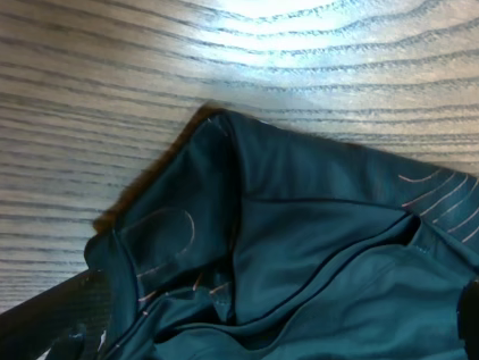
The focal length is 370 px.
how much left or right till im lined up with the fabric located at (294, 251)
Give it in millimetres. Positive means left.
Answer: -4
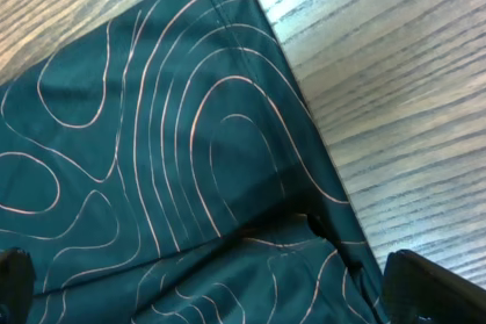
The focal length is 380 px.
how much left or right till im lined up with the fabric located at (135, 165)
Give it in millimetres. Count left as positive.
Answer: +42
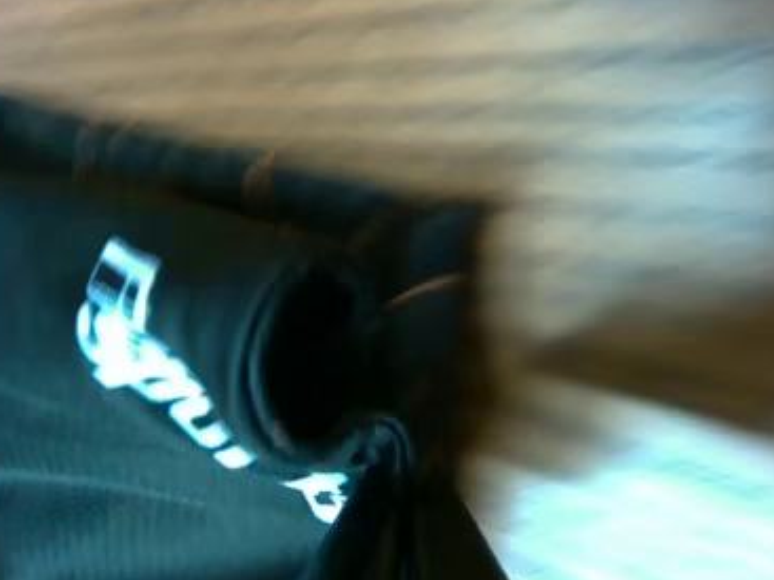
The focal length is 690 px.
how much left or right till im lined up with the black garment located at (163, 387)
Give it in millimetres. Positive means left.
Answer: +40
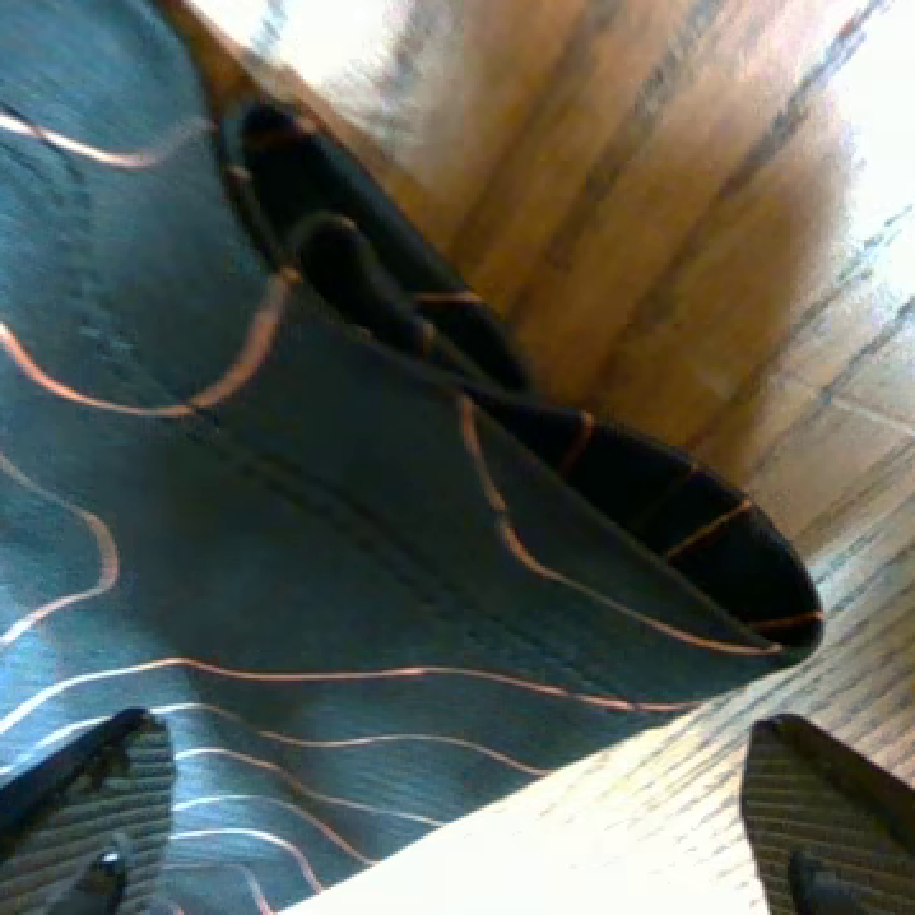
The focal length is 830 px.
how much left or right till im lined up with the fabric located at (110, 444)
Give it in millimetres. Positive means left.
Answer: +34
